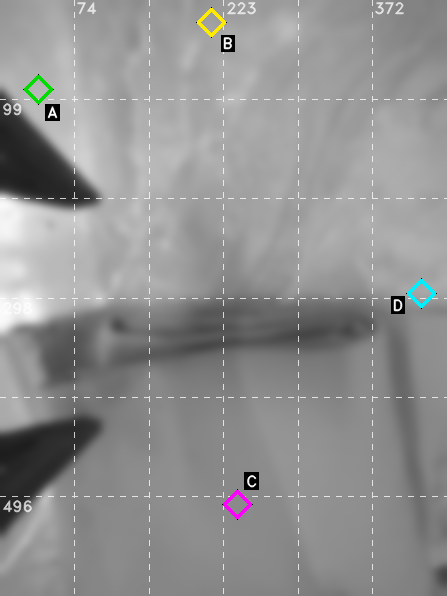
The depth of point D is 145 millimetres.
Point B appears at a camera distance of 127 millimetres.
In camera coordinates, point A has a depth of 131 millimetres.
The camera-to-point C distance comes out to 140 millimetres.
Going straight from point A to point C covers 242 millimetres.
